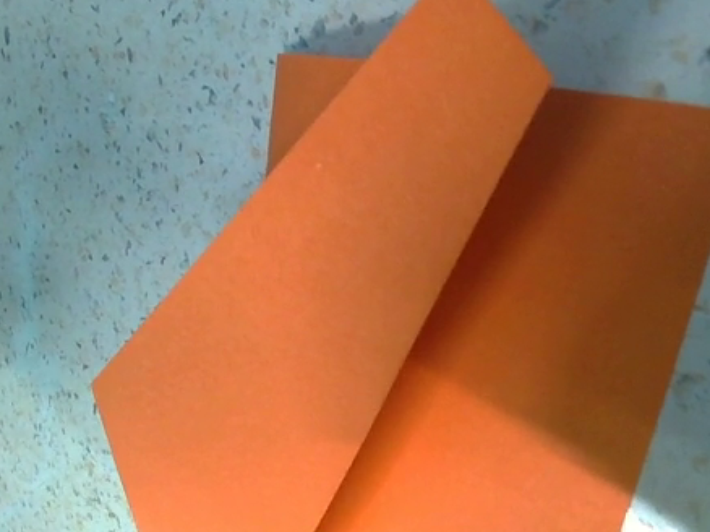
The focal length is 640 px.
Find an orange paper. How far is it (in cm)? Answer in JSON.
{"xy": [240, 399], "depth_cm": 11.2}
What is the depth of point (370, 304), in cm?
9.7
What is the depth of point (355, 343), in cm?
10.1
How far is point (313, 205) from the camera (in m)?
0.092
